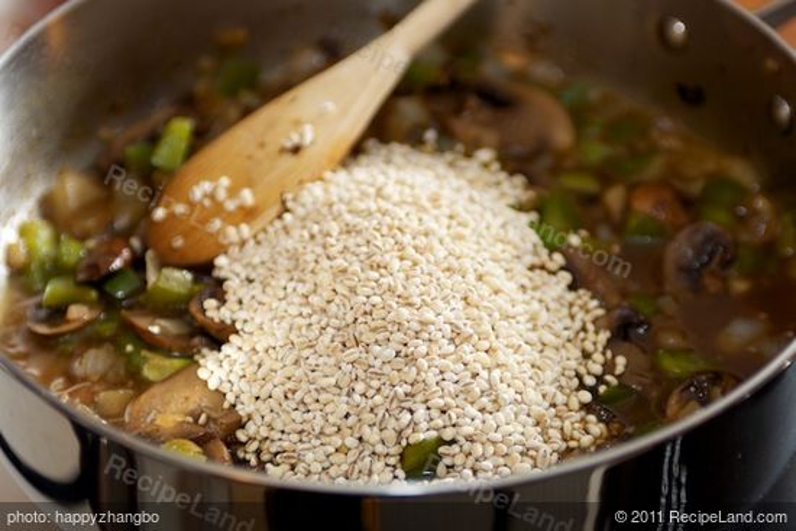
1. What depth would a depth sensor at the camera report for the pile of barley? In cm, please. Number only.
54.8
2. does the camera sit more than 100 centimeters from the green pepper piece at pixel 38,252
No
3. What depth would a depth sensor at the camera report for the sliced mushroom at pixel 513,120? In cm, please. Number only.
64.3
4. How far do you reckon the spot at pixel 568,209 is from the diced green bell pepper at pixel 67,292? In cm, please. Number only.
17.1
